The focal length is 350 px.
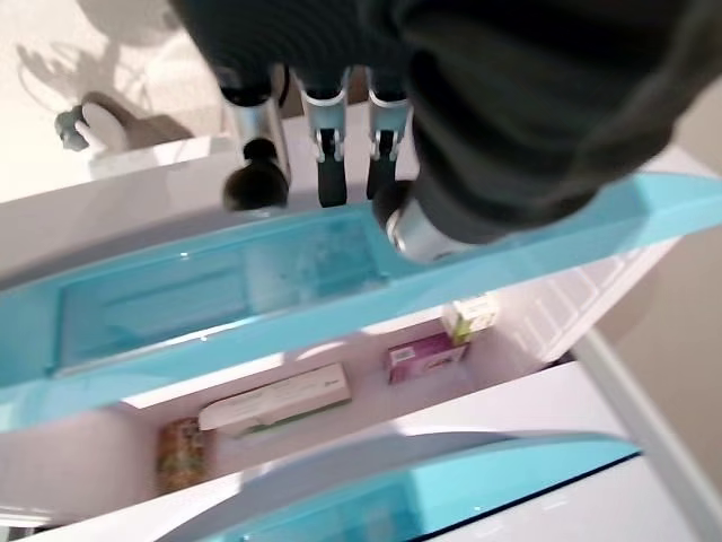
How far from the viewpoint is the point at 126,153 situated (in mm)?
595

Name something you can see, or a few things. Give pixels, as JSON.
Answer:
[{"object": "white box", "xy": [278, 398]}, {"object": "small yellowish pack", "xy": [474, 314]}, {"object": "pink box", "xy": [423, 356]}]
